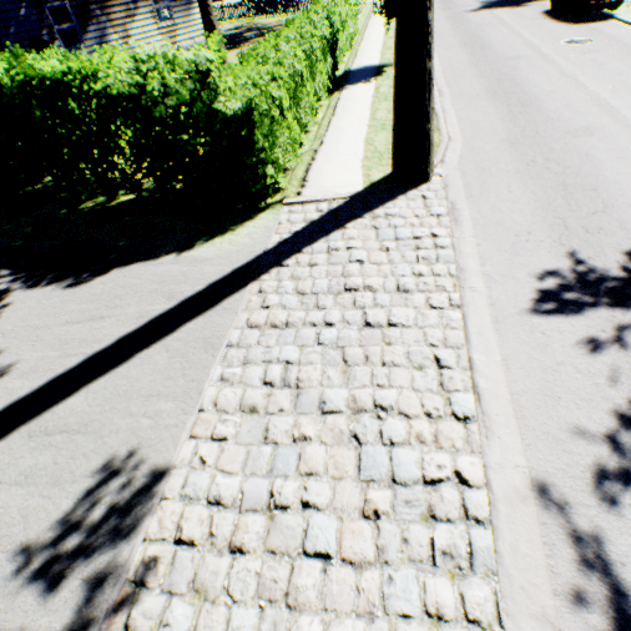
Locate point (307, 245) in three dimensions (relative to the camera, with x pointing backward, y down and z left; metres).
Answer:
(-7.15, -1.28, 0.13)

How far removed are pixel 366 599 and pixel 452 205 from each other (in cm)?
649

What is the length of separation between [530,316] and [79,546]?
568 cm

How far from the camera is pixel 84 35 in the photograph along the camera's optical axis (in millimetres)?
16924

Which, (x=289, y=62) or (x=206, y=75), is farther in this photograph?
(x=289, y=62)

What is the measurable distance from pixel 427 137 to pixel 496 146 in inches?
104

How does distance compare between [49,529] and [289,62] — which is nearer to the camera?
[49,529]

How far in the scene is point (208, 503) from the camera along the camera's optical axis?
13.3 feet

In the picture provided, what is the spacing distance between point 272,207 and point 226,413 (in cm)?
501

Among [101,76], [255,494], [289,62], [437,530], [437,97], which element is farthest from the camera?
[437,97]

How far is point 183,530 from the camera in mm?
3915

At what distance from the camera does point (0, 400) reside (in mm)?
5487

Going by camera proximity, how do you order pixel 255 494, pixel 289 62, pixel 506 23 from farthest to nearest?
1. pixel 506 23
2. pixel 289 62
3. pixel 255 494

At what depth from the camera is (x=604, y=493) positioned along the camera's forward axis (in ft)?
11.7

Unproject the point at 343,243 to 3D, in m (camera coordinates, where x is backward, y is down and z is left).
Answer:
(-6.98, -1.28, -0.51)

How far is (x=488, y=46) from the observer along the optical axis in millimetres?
16733

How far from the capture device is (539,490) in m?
3.67

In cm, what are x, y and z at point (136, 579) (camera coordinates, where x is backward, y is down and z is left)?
(-369, 231, 157)

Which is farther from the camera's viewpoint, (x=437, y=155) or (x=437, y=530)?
(x=437, y=155)

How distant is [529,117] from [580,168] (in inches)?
130

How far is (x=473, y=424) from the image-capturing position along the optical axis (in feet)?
13.8

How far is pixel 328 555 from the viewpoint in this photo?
11.5 feet

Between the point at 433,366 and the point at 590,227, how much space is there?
4.11 m
